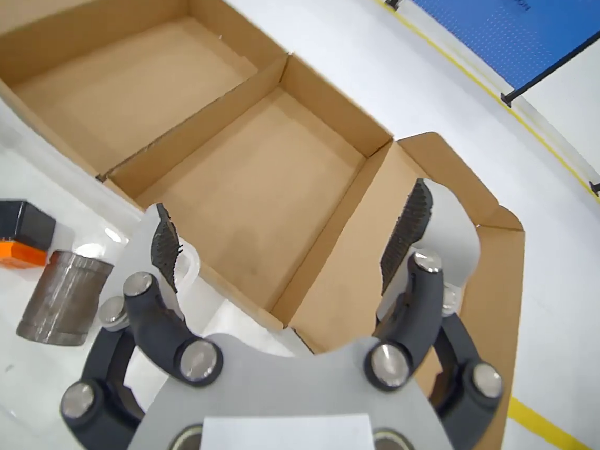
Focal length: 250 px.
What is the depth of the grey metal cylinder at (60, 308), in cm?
18.3
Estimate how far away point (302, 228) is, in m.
0.340
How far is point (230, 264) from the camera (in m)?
0.292
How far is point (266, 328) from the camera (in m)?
0.279
